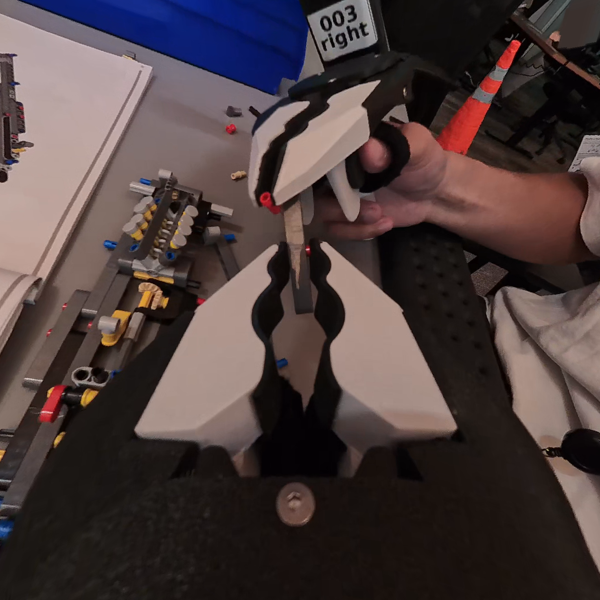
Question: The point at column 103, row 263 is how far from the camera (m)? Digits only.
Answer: 0.199

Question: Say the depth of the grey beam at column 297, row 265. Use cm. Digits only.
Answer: 13.8

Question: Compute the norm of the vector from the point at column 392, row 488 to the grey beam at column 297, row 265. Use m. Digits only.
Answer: 0.098

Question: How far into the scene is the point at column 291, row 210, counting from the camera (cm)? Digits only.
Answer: 13.7

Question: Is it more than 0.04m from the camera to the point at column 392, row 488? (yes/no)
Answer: yes

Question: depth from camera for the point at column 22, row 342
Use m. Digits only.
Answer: 0.163

